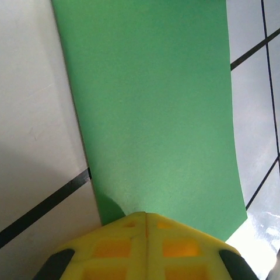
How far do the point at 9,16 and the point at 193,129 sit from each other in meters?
0.086

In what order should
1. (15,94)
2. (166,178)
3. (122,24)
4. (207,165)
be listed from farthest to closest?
(207,165) > (166,178) > (122,24) > (15,94)

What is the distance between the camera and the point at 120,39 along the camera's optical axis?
0.264 ft

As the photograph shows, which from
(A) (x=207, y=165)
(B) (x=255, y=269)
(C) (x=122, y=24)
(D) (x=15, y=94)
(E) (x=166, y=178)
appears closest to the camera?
(D) (x=15, y=94)

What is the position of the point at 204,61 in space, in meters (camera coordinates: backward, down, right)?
(-0.116, -0.040, 0.033)

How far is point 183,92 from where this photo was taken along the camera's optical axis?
10.6cm

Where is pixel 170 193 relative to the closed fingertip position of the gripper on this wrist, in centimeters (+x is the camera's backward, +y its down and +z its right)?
(-1.3, -1.0, 1.3)

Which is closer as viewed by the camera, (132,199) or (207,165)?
(132,199)

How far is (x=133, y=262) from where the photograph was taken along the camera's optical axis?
5.9 cm

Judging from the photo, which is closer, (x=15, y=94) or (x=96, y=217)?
(x=15, y=94)

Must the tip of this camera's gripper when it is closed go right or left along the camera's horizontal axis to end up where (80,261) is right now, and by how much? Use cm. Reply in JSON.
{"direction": "left", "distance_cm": 1.7}

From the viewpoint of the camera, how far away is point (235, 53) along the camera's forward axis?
0.445 feet

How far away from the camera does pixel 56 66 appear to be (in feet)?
0.220

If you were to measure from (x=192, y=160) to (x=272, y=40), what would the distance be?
124mm

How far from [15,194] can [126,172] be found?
0.127 ft

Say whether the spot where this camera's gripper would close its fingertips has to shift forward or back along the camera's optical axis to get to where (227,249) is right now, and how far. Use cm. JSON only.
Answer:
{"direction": "back", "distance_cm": 2.9}

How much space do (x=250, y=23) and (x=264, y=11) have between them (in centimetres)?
2.3

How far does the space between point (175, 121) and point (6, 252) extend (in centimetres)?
7.8

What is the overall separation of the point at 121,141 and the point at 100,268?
0.042 m

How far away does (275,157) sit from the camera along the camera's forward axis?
0.653 ft

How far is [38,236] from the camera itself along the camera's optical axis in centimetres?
6.8

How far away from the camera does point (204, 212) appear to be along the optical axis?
129 mm

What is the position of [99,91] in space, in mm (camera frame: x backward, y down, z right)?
(-77, -16, -13)

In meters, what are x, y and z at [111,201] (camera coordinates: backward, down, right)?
(-0.085, 0.023, -0.010)

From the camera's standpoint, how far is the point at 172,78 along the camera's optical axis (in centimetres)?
10.0

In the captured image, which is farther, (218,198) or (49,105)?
(218,198)

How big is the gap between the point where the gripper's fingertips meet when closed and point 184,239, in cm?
2.6
